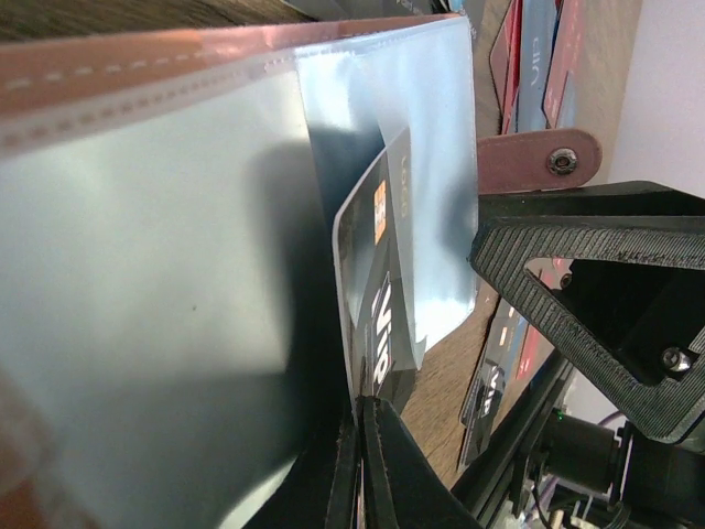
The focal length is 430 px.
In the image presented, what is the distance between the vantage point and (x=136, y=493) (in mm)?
66

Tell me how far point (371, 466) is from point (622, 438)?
43.7cm

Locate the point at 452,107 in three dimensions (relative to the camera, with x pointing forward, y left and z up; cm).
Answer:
(11.3, -2.5, 4.2)

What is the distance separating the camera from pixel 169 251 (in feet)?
0.21

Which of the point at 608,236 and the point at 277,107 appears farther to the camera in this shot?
the point at 608,236

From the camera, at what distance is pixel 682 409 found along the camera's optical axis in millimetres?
118

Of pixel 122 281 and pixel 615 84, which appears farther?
pixel 615 84

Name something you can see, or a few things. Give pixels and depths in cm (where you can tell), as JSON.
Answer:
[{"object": "black VIP card", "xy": [380, 309], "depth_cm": 10.0}, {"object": "clear sleeve", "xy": [419, 133]}]

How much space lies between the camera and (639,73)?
62.3cm

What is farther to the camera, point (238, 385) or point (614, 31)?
point (614, 31)

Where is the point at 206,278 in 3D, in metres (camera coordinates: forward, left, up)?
(0.070, 0.024, -0.002)

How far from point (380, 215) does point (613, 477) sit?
427mm

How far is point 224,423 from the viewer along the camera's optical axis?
0.08 meters

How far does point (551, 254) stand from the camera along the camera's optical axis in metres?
0.12

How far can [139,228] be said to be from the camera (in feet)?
0.20

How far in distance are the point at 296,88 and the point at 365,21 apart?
0.93 inches

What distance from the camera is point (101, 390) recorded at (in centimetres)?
6.1

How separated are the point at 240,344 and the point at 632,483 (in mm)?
433
